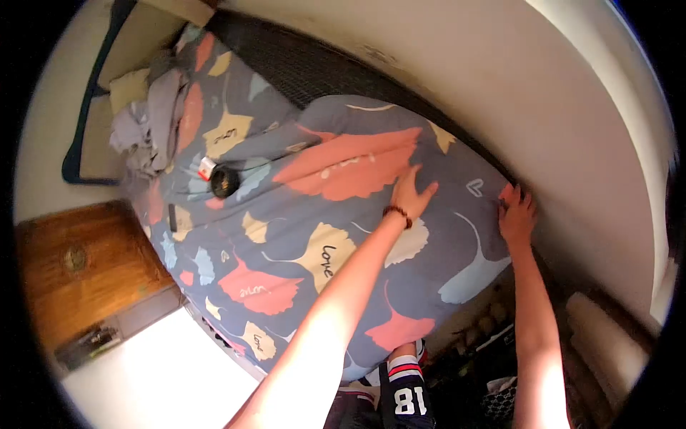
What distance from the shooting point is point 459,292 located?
536 mm

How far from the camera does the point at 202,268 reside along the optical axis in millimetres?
799

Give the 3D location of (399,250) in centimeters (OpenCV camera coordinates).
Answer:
(13.7, 11.0, 57.5)

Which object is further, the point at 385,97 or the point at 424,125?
the point at 385,97

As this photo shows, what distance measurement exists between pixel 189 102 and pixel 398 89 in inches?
33.54

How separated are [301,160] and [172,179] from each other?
0.715m

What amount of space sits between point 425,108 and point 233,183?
0.647 metres

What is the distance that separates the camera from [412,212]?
1.379ft

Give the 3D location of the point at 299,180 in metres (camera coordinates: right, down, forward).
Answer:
(-0.136, -0.082, 0.596)

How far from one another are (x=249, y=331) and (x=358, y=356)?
0.493 m

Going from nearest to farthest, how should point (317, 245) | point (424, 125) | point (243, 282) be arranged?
1. point (424, 125)
2. point (317, 245)
3. point (243, 282)

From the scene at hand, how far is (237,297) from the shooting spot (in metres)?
0.755

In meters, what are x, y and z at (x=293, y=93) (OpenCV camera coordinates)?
(-0.168, -0.358, 0.594)

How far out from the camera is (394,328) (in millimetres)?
590

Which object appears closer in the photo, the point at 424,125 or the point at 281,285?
the point at 424,125

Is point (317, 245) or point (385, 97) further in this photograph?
point (317, 245)

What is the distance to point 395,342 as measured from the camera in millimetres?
587

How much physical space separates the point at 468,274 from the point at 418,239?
6.99 inches

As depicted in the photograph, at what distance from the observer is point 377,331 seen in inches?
23.90

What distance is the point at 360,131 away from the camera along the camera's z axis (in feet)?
1.743

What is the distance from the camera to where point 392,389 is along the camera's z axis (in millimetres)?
475

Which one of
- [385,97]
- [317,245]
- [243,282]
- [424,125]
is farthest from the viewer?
[243,282]

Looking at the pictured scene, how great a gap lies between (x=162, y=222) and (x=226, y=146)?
25.85 inches
